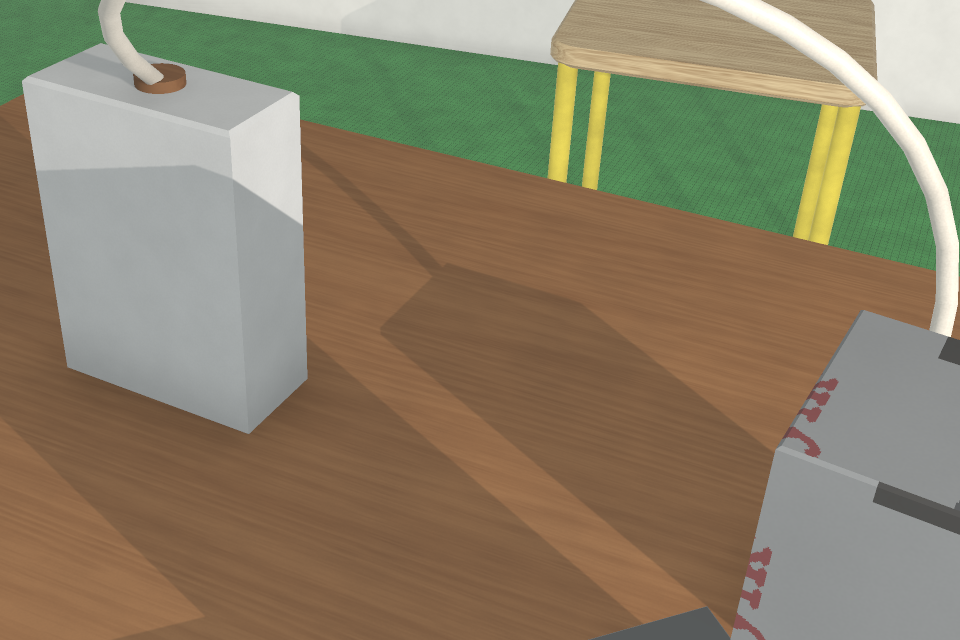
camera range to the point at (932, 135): 8.6 feet
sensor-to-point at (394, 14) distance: 9.5 feet
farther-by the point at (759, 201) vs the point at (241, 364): 5.8 feet
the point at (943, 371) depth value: 0.9 feet
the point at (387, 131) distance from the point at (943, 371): 7.5 feet
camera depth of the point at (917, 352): 0.9 feet
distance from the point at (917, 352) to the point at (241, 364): 1.1 feet
